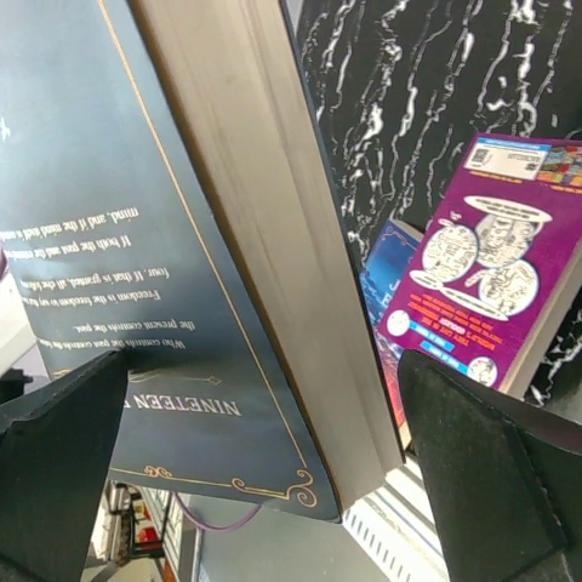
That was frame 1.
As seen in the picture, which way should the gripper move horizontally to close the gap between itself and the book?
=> right
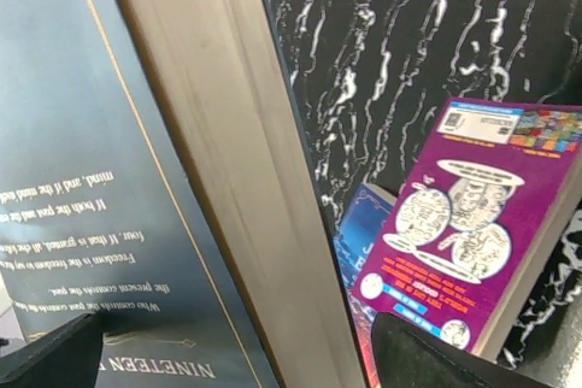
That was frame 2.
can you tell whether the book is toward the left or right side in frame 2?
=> right
